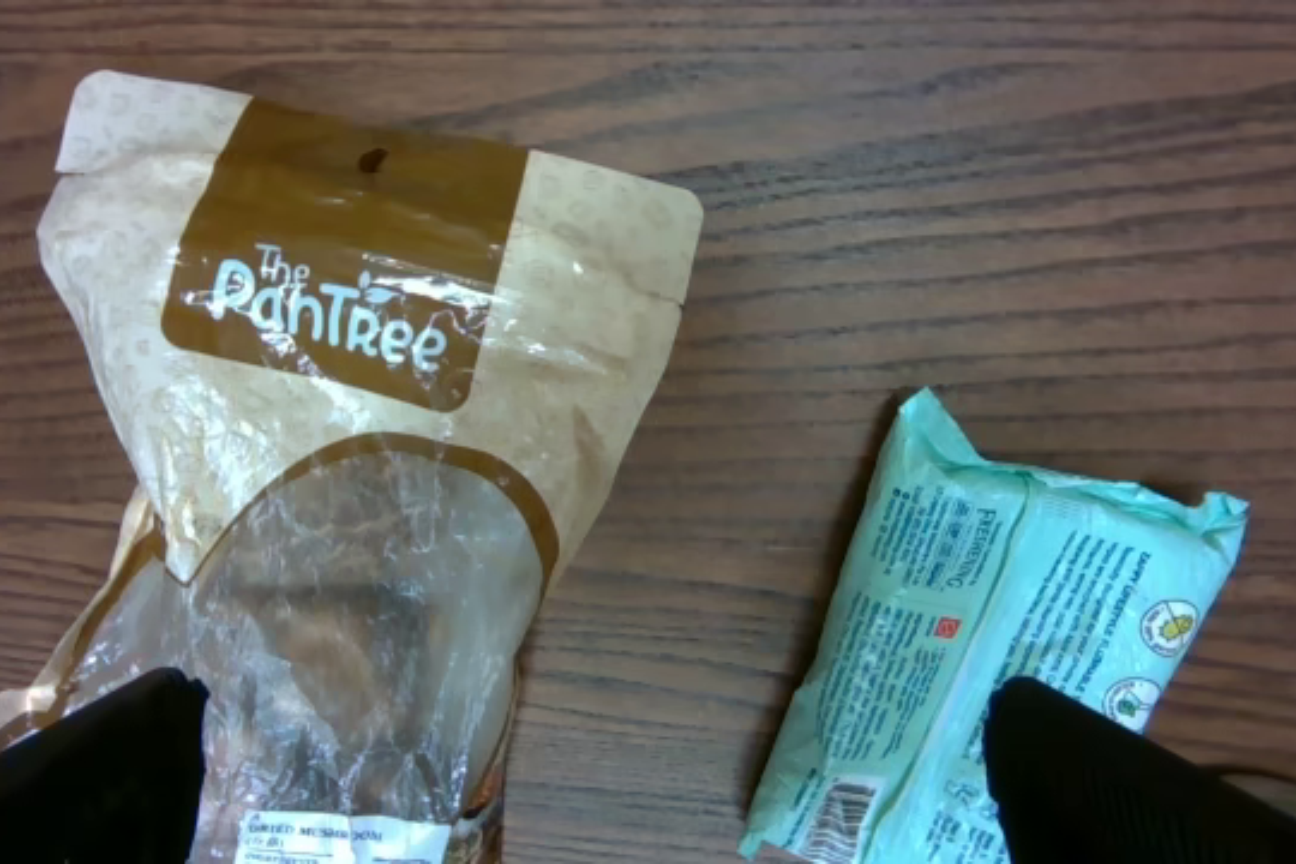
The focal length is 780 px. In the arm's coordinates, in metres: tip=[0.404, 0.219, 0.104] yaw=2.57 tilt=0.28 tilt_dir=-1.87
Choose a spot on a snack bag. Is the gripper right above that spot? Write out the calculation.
Snack bag: pixel (373, 303)
Spot straight below the gripper: (650, 495)
Error right in the picture: about -0.062 m
Error up in the picture: about 0.050 m
Picture right, in the arm's axes = (cos(yaw), sin(yaw)) = (cos(2.57), sin(2.57)) = (-0.841, 0.541)
Picture up, in the arm's axes = (-sin(yaw), cos(yaw)) = (-0.541, -0.841)
Move = error right * picture right + error up * picture up = -0.062 * (-0.841, 0.541) + 0.050 * (-0.541, -0.841) = (0.025, -0.076) m
Target = tip + move = (0.404, 0.219) + (0.025, -0.076) = (0.429, 0.143) m
Length of the move = sqrt(0.025^2 + (-0.076)^2) = 0.080 m
Lined up (within 0.02 m)? 0.080 >= 0.02, so no
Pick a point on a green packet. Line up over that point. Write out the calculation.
Green packet: pixel (1030, 572)
Spot straight below the gripper: (650, 495)
Error right in the picture: about 0.086 m
Error up in the picture: about -0.009 m
Picture right, in the arm's axes = (cos(yaw), sin(yaw)) = (cos(2.57), sin(2.57)) = (-0.841, 0.541)
Picture up, in the arm's axes = (-sin(yaw), cos(yaw)) = (-0.541, -0.841)
Move = error right * picture right + error up * picture up = 0.086 * (-0.841, 0.541) + (-0.009) * (-0.541, -0.841) = (-0.067, 0.054) m
Target = tip + move = (0.404, 0.219) + (-0.067, 0.054) = (0.337, 0.273) m
Length of the move = sqrt((-0.067)^2 + 0.054^2) = 0.086 m
Lined up before the move (within 0.02 m)? 0.086 >= 0.02, so no
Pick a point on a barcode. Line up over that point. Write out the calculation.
Barcode: pixel (853, 802)
Spot straight below the gripper: (650, 495)
Error right in the picture: about 0.051 m
Error up in the picture: about -0.070 m
Picture right, in the arm's axes = (cos(yaw), sin(yaw)) = (cos(2.57), sin(2.57)) = (-0.841, 0.541)
Picture up, in the arm's axes = (-sin(yaw), cos(yaw)) = (-0.541, -0.841)
Move = error right * picture right + error up * picture up = 0.051 * (-0.841, 0.541) + (-0.070) * (-0.541, -0.841) = (-0.005, 0.086) m
Target = tip + move = (0.404, 0.219) + (-0.005, 0.086) = (0.399, 0.305) m
Length of the move = sqrt((-0.005)^2 + 0.086^2) = 0.086 m
Lined up before the move (within 0.02 m)? 0.086 >= 0.02, so no
